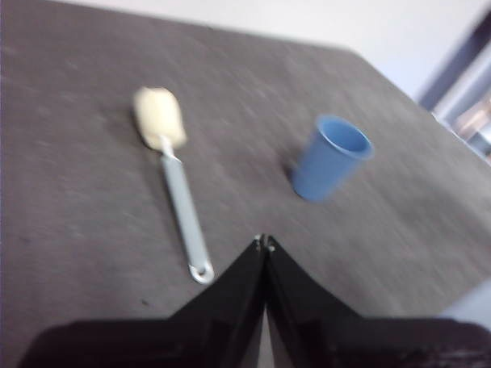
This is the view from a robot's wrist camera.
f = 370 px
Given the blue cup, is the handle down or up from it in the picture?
down
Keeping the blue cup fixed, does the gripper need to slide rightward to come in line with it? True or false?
true
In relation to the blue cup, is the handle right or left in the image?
left
